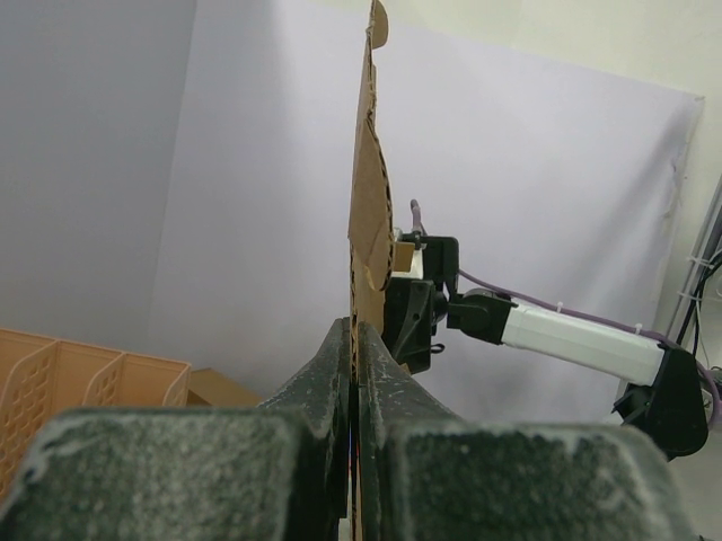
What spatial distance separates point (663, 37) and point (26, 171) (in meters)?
1.113

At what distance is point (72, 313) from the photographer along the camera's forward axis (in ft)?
2.466

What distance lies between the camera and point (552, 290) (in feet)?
2.899

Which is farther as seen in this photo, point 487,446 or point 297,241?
point 297,241

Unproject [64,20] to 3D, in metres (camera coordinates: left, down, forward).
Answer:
(0.399, -0.342, 0.592)

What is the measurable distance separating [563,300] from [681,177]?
326mm

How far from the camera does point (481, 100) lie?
85.2 centimetres

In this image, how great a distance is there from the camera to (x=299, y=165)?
876 mm

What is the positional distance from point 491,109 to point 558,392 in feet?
1.883

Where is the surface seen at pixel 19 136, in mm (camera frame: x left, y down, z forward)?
(450, -181, 578)

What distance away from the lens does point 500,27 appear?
0.846m

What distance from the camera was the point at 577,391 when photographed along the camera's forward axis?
2.865ft

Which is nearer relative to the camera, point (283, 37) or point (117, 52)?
point (117, 52)

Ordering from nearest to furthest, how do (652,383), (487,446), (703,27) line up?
(487,446) → (652,383) → (703,27)

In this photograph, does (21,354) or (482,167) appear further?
(482,167)

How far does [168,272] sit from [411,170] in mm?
552

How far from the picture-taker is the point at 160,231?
931mm

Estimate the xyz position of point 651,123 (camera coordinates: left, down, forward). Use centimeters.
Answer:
(-56.7, -29.2, 85.0)

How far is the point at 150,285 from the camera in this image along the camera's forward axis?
3.107ft

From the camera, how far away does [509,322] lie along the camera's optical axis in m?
0.549

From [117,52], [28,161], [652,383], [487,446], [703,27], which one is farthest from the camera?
[703,27]

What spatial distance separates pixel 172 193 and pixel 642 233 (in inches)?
37.68
